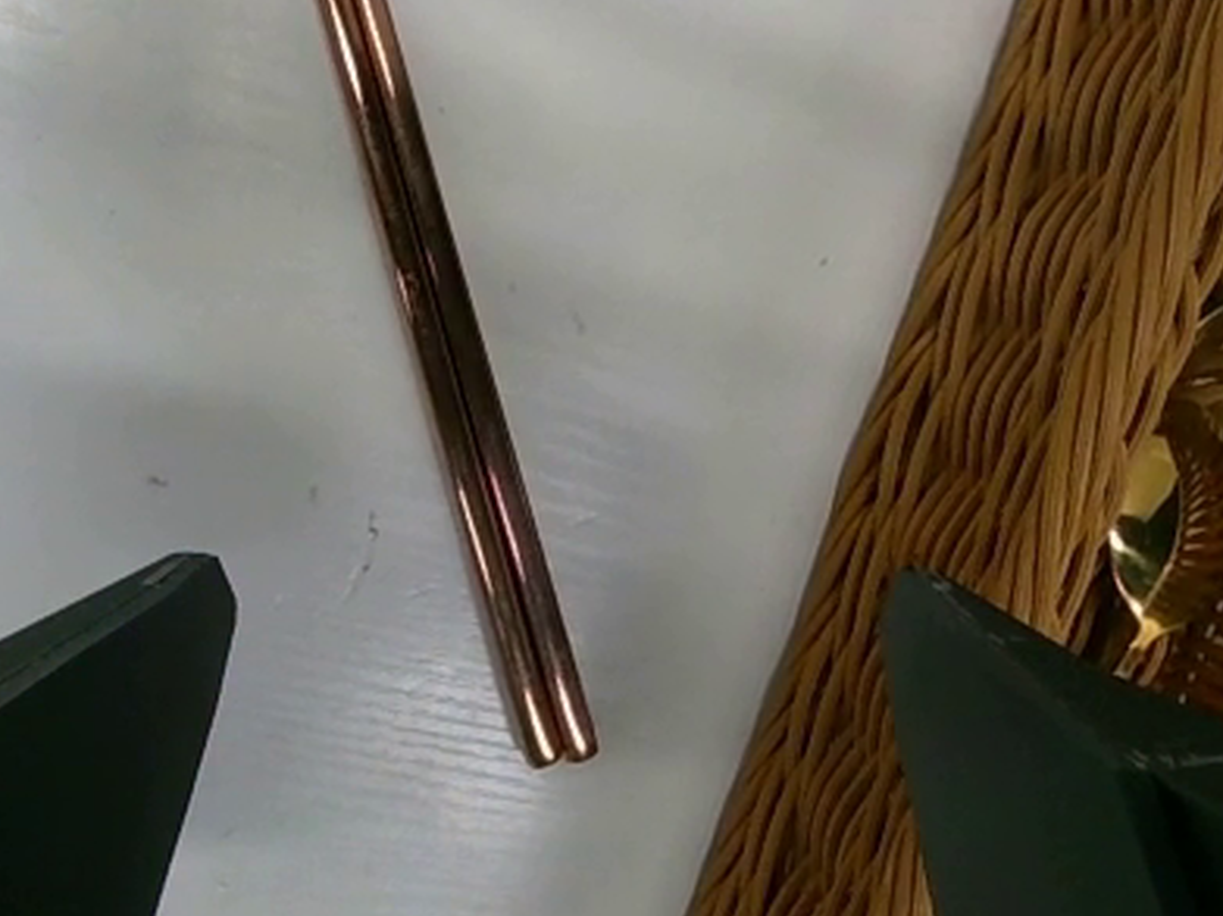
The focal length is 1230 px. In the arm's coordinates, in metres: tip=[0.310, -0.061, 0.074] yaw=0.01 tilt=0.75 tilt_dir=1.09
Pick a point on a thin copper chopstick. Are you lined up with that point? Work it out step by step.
Thin copper chopstick: at (514, 583)
Where the gripper would land, going straight down: (405, 468)
Error right in the image ≈ 0.019 m
Error up in the image ≈ -0.022 m
Image right, in the arm's axes = (cos(yaw), sin(yaw)) = (cos(0.01), sin(0.01)) = (1.000, 0.010)
Image up, in the arm's axes = (-sin(yaw), cos(yaw)) = (-0.010, 1.000)
Move = error right · image right + error up · image up = 0.019 · (1.000, 0.010) + (-0.022) · (-0.010, 1.000) = (0.019, -0.022) m
Target = tip + move = (0.310, -0.061) + (0.019, -0.022) = (0.329, -0.083) m
Length of the move = √(0.019² + (-0.022)²) = 0.029 m
Lined up (within 0.02 m)? 0.029 ≥ 0.02, so no
